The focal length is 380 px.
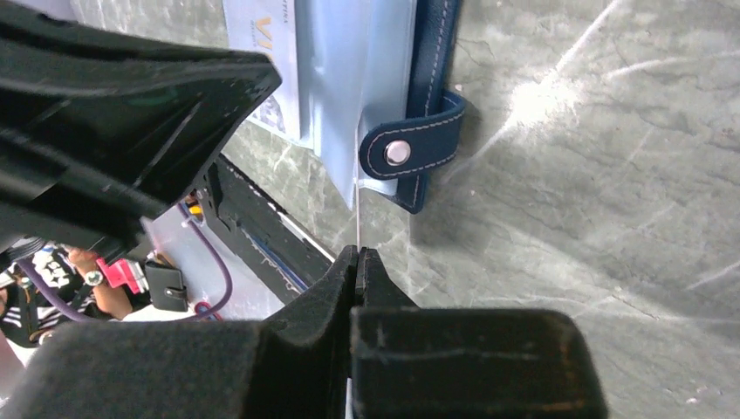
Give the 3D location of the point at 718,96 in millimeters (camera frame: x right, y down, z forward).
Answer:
(86, -28, 95)

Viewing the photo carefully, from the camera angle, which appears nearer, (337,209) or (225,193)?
(337,209)

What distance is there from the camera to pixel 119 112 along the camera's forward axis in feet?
0.45

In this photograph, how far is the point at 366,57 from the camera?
160 mm

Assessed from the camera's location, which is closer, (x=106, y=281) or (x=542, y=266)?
(x=542, y=266)

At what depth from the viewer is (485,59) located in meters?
0.13

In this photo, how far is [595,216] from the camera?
0.13 meters

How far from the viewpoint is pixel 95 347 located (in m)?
0.03

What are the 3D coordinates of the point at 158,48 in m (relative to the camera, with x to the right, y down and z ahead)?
(-0.085, -0.062, 0.146)

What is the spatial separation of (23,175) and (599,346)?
20.7 cm

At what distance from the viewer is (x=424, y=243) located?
7.75 inches

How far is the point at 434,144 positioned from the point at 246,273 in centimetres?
34.6

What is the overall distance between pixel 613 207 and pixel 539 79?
48mm

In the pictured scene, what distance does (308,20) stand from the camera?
176 millimetres

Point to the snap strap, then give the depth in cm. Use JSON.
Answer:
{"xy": [410, 151], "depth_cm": 13.3}

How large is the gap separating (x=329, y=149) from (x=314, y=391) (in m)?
0.16

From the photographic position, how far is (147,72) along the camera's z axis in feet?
0.44

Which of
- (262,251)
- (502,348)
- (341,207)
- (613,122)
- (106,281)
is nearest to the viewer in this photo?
(502,348)
